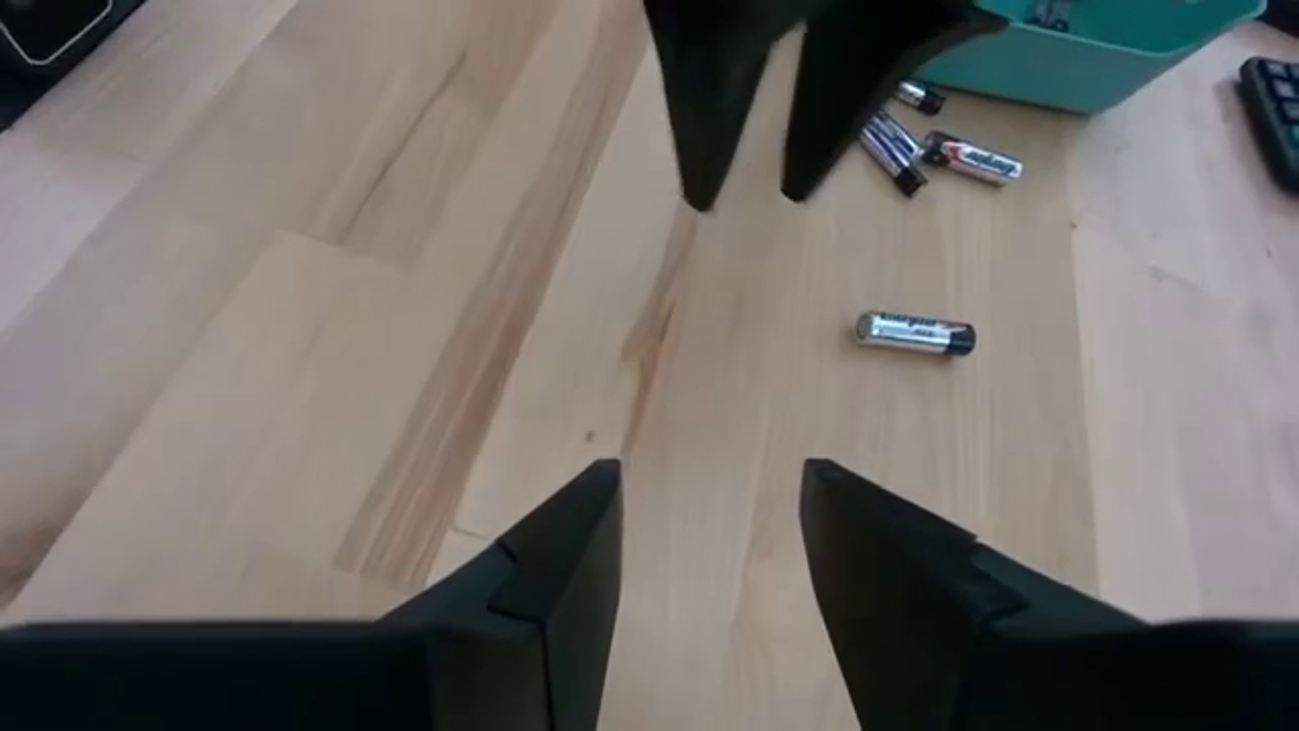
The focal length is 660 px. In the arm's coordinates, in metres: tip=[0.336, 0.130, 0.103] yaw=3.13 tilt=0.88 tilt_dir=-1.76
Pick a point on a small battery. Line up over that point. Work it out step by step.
Small battery: at (885, 327)
Spot straight below the gripper: (613, 597)
Offset right in the image ≈ 0.108 m
Offset up in the image ≈ 0.107 m
Image right, in the arm's axes = (cos(yaw), sin(yaw)) = (cos(3.13), sin(3.13)) = (-1.000, 0.012)
Image up, in the arm's axes = (-sin(yaw), cos(yaw)) = (-0.012, -1.000)
Move = offset right · image right + offset up · image up = 0.108 · (-1.000, 0.012) + 0.107 · (-0.012, -1.000) = (-0.109, -0.106) m
Goal = tip + move = (0.336, 0.130) + (-0.109, -0.106) = (0.227, 0.024) m
Length of the move = √((-0.109)² + (-0.106)²) = 0.152 m
Lined up before moving (within 0.02 m)? 0.152 ≥ 0.02, so no
